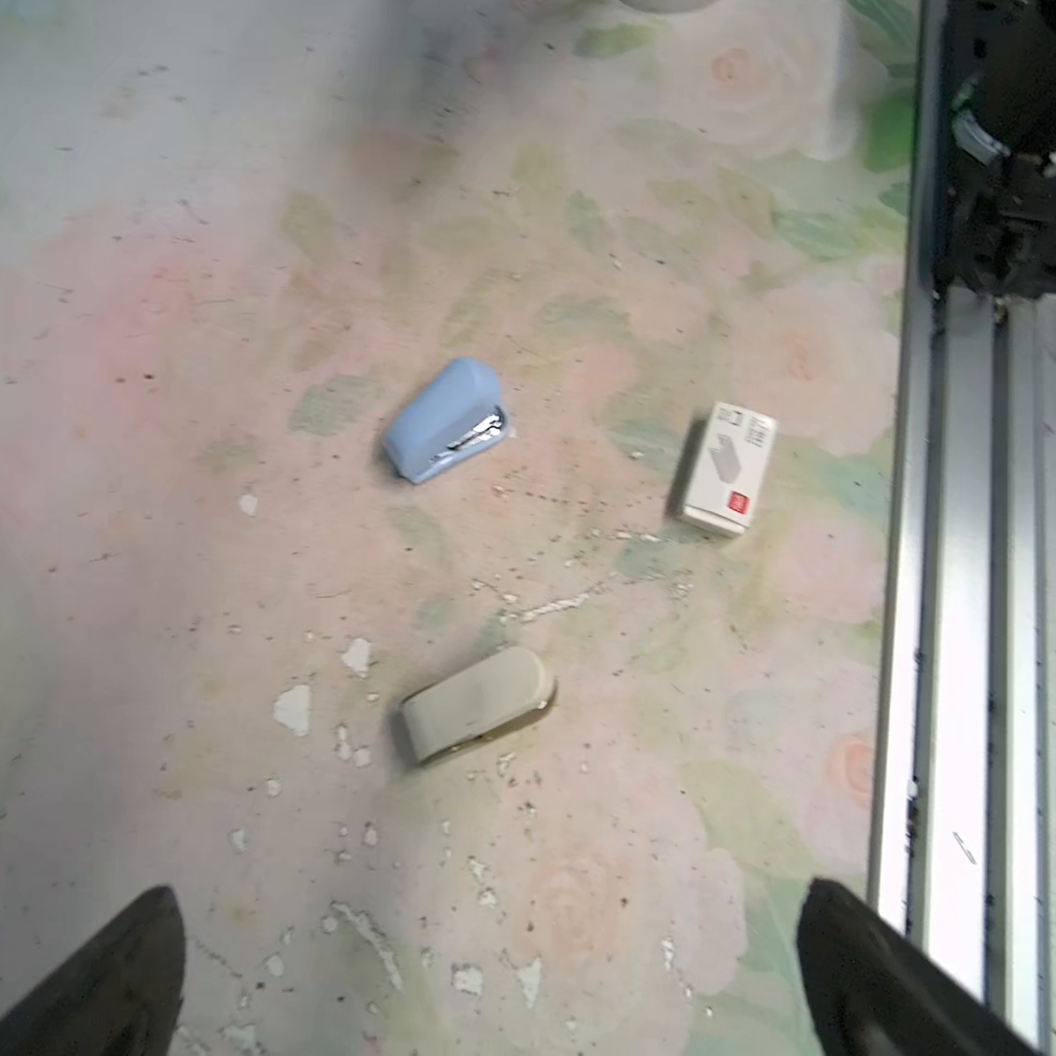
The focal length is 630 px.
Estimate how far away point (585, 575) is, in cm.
29.6
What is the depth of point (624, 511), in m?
0.30
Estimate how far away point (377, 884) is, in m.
0.26
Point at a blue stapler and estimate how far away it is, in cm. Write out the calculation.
Location: (457, 420)
Endpoints: (387, 452), (500, 387)
Apparent size = √((500 − 387)² + (452 − 387)²) = 130 px
Actual size ≈ 6.0 cm
Depth = focal length × actual size ÷ apparent size = 630 × 6.0 ÷ 130 = 29.1 cm
